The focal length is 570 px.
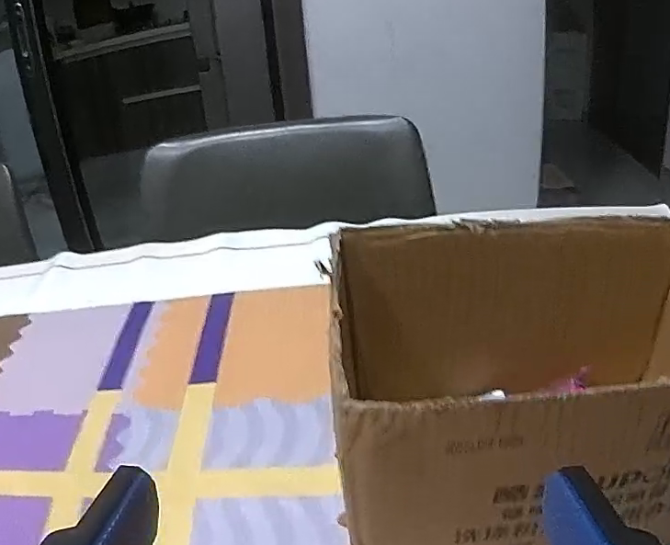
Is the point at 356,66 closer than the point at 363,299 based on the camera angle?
No

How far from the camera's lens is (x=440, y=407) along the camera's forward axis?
20.2 centimetres

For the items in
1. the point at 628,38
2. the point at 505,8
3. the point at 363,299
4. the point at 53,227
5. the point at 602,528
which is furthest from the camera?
the point at 628,38

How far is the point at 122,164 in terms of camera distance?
309.1cm

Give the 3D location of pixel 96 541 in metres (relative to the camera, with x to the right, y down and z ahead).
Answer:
(-0.041, 0.045, 0.082)

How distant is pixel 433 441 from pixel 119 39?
3.405m

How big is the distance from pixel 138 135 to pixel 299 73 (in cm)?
225.9

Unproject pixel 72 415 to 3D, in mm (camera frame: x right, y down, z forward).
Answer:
(-222, 117, 429)

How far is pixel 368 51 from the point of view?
50.61 inches

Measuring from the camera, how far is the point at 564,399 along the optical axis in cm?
20.0

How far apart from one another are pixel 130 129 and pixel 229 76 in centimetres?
200.7

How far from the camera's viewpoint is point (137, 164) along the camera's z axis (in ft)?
10.075

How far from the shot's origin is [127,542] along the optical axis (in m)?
0.092

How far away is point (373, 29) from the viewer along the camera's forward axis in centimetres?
125.7

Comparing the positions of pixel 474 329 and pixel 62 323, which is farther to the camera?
pixel 62 323

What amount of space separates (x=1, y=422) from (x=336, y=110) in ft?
3.653

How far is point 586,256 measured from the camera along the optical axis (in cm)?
32.9

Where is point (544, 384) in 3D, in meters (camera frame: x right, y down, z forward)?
(0.151, 0.079, 0.382)

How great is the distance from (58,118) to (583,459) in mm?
1608

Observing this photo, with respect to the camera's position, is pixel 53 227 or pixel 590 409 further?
pixel 53 227

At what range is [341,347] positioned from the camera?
0.237 metres

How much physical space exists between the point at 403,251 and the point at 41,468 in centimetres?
31.7

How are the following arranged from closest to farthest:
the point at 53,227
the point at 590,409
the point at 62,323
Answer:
1. the point at 590,409
2. the point at 62,323
3. the point at 53,227
